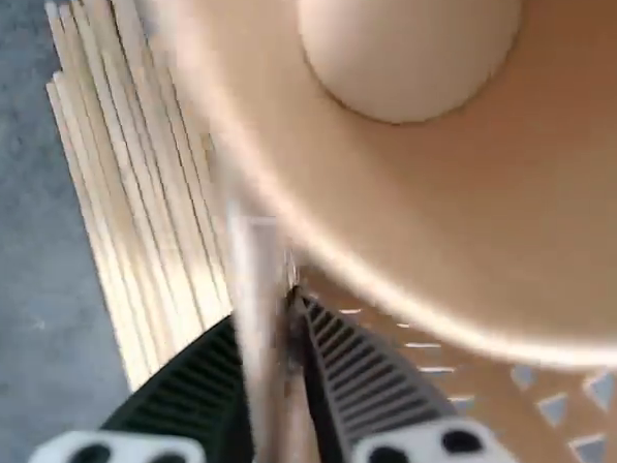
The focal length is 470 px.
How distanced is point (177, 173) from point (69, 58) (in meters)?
0.065

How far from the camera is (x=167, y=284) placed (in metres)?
0.227

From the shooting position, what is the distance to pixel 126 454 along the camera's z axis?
0.238 ft

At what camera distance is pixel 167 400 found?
3.48 inches

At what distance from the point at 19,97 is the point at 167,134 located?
68mm

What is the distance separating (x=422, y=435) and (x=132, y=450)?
0.046 meters

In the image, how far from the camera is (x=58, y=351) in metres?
0.241

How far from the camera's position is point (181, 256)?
223mm

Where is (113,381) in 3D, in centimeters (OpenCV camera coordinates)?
(-10.2, 7.8, 24.4)

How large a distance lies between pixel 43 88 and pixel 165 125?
5.6cm

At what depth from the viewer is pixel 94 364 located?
24.2 cm

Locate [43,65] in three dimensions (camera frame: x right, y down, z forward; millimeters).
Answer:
(-115, -72, 204)

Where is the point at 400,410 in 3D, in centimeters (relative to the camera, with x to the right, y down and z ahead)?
(1.7, 3.2, 8.5)

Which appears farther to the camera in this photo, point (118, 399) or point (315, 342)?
point (118, 399)

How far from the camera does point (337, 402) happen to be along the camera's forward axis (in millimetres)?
88

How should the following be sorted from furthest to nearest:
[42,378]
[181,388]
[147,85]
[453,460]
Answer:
[42,378] → [147,85] → [181,388] → [453,460]

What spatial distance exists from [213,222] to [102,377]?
10.5 centimetres

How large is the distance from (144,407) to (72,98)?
0.550 ft

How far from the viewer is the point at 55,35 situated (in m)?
0.200

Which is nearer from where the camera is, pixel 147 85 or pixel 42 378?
pixel 147 85

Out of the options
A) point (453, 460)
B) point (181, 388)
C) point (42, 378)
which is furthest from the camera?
point (42, 378)

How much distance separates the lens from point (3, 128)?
0.213 m

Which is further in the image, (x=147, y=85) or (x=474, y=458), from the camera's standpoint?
(x=147, y=85)
